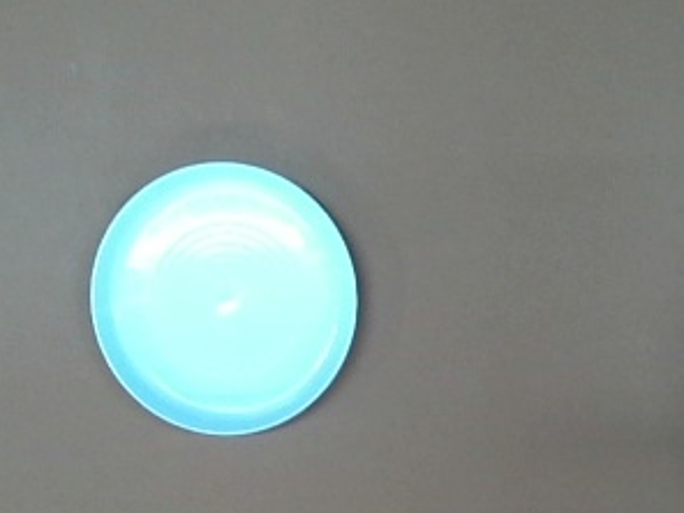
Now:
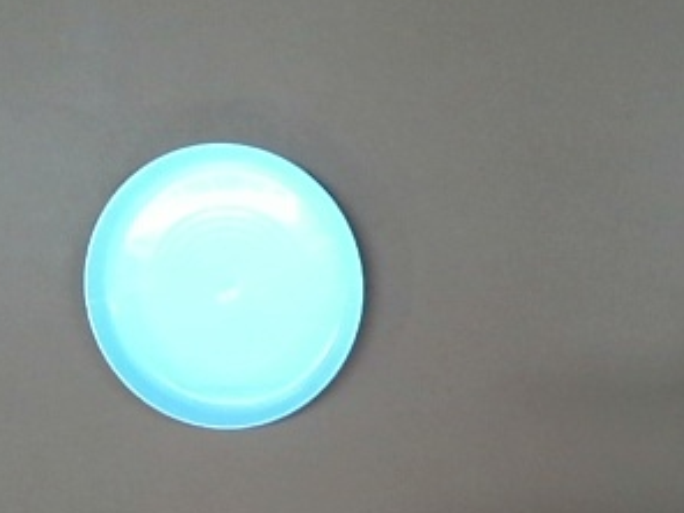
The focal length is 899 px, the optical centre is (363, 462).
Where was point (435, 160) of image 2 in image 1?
[425, 178]
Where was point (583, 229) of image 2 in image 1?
[567, 243]
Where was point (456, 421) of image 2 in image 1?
[447, 428]
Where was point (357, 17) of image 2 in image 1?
[350, 44]
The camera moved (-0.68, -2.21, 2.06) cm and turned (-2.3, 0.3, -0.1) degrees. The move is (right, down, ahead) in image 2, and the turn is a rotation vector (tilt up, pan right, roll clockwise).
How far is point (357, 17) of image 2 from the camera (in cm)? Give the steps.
In image 1: (350, 44)
Lens distortion: small
Corrected for the turn = (350, 44) rotated by (2.3, -0.3, 0.1) degrees = (346, -1)
Parallax in y = -1 - 17 = -18 px
Pixels from centre = -1 - 462 = -463 px
Depth = (focal length × move down - pixels from centre × move ahead) / parallax = (899 × (-2.21) - (-463) × 2.06) / (-18) = (-1986.79 - (-953.78)) / (-18) = -1033.01 / (-18) = 57.4 cm
